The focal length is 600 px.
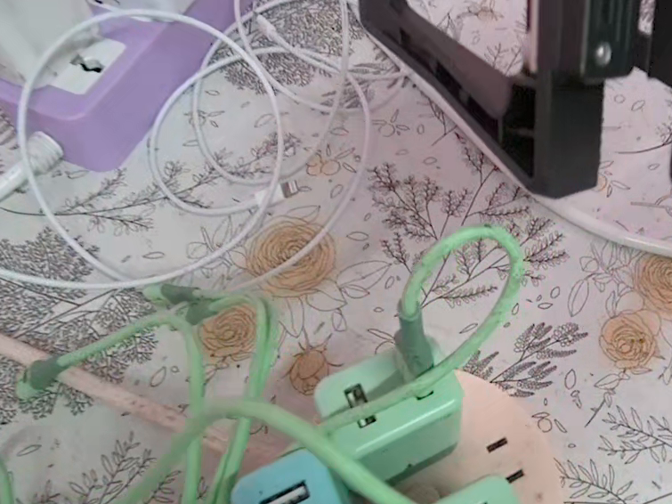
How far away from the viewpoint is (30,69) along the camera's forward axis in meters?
0.317

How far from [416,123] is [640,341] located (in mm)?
160

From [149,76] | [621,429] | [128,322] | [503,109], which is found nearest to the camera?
[503,109]

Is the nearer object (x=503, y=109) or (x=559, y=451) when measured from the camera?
(x=503, y=109)

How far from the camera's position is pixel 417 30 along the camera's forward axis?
14.9 cm

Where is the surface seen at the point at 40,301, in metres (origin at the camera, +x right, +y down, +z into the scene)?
(-0.117, 0.022, 0.302)

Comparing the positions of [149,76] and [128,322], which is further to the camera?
[149,76]

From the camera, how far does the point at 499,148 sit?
123 millimetres

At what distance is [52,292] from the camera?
304mm

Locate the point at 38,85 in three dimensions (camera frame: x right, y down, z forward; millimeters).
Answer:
(-120, -65, 321)

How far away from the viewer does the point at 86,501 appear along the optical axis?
252mm

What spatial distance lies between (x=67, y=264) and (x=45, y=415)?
0.065 m

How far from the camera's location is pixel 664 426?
0.225m

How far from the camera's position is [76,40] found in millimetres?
329

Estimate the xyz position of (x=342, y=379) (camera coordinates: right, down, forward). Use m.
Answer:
(0.003, 0.035, 0.177)

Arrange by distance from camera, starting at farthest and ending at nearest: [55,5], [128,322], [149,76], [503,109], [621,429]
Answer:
[149,76] → [55,5] → [128,322] → [621,429] → [503,109]

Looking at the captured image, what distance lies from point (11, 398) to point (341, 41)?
22.8 cm

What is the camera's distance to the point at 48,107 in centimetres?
31.6

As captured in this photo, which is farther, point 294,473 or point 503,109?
point 294,473

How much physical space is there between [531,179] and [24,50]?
25.8cm

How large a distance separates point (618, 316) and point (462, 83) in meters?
0.168

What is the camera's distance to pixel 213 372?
27.2 cm
